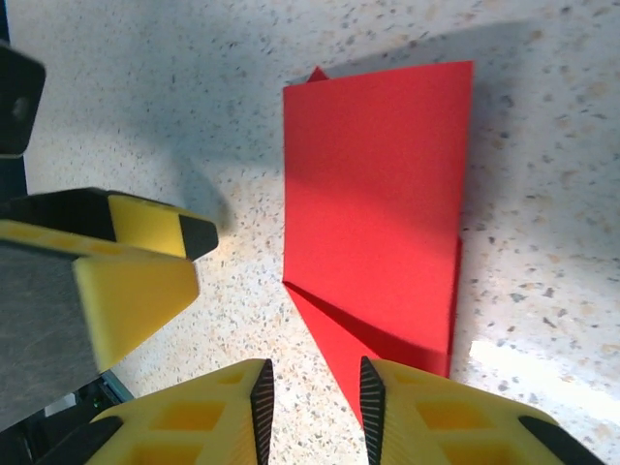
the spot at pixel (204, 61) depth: 0.22 m
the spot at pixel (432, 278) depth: 0.14 m
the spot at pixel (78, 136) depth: 0.37 m
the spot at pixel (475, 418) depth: 0.06 m
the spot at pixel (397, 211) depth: 0.15 m
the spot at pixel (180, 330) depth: 0.29 m
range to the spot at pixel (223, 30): 0.21 m
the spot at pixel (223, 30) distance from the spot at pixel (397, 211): 0.15 m
